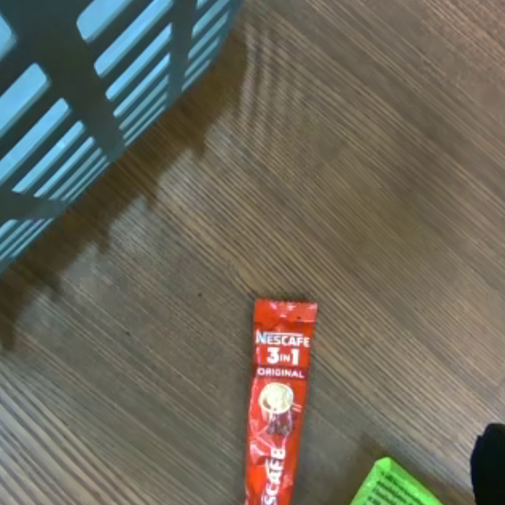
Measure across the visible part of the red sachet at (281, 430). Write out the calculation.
Actual size ≈ 2.9 cm
Opposite edges: (248, 427), (300, 432)
Size in pixels = √((300 - 248)² + (432 - 427)²) = 52 px
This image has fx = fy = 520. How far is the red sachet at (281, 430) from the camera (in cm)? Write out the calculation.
Depth = focal length · actual size / size in pixels = 520 · 2.9 / 52 = 29.0 cm
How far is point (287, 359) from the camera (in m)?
0.28
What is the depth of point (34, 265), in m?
0.29
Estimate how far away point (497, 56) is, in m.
0.30
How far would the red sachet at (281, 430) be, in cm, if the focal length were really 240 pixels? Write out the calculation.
Depth = focal length · actual size / size in pixels = 240 · 2.9 / 52 = 13.4 cm
